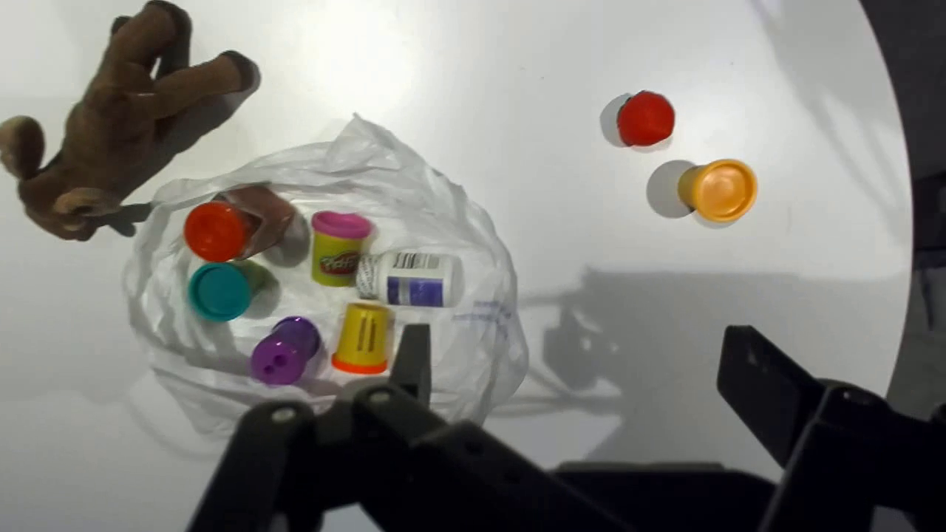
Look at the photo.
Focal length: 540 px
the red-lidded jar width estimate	5.2 centimetres
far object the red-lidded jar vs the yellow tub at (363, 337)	the yellow tub
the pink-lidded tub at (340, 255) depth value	46.3 centimetres
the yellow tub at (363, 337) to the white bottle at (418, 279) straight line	7.5 centimetres
